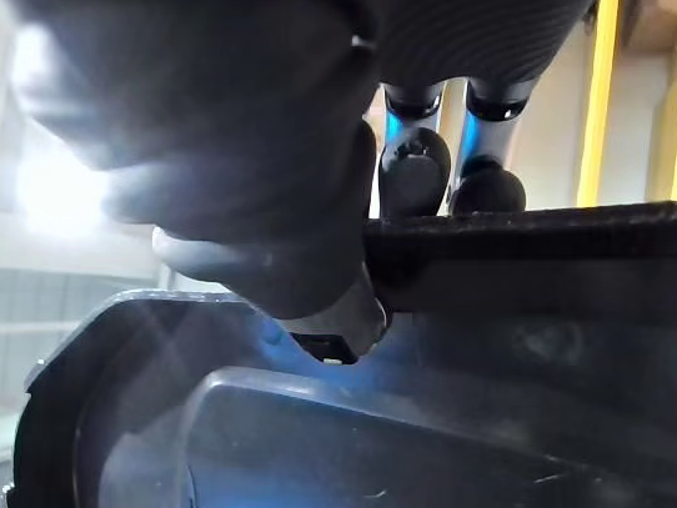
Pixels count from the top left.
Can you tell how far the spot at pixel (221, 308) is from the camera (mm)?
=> About 148 mm from the camera.
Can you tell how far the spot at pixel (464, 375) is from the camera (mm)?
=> About 118 mm from the camera.
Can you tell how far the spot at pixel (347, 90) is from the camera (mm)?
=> About 68 mm from the camera.
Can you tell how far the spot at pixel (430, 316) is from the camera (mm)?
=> About 114 mm from the camera.
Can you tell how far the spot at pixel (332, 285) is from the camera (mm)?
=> About 89 mm from the camera.
